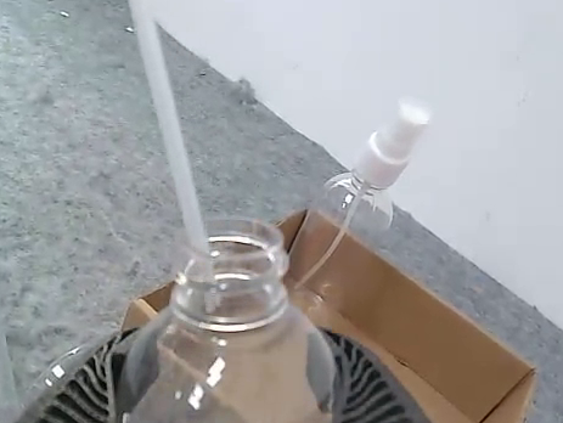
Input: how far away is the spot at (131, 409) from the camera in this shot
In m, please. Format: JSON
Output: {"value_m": 0.098}
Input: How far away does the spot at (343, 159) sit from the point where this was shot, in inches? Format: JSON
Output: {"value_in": 21.5}
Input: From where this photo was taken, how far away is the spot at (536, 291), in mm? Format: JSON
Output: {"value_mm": 454}
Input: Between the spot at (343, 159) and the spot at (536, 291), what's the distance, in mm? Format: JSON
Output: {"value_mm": 207}
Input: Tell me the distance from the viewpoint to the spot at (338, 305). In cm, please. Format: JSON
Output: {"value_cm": 35.7}
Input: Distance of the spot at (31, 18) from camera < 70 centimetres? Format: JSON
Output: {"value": true}
